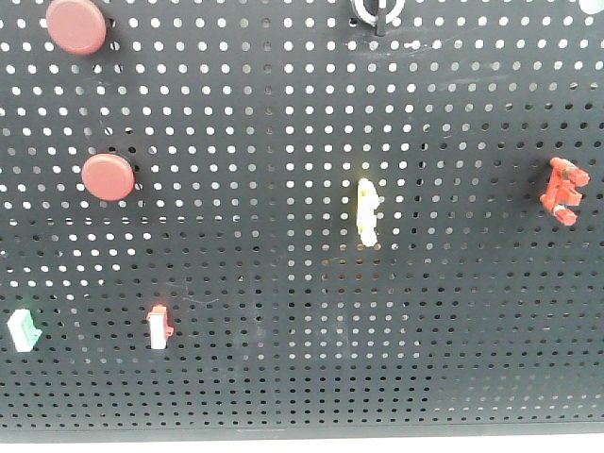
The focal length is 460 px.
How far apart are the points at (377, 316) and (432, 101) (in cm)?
20.8
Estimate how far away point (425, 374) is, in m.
0.49
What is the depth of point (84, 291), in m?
0.43
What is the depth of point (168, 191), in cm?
39.1
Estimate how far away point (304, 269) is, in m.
0.43
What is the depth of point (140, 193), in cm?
39.3
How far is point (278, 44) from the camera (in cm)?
34.4
